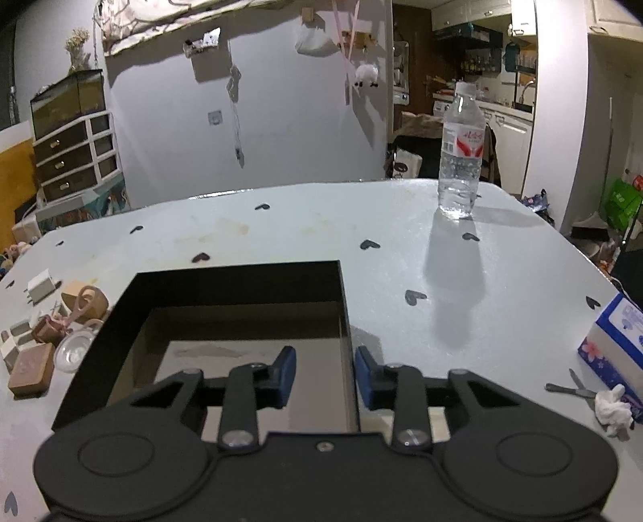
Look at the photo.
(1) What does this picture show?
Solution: A dark gripper is in front of a white table with small heart shapes on it, holding an open black box, a clear bottle, a tissue box and some small items, with a home interior behind.
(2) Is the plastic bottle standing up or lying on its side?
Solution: The bottle is standing upright on the table.
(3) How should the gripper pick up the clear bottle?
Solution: Grip gently around its middle, keeping it upright.
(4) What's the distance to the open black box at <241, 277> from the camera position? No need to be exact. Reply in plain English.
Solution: The camera is separated from the open black box at <241, 277> by 260 millimetres.
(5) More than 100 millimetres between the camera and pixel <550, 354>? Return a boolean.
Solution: true
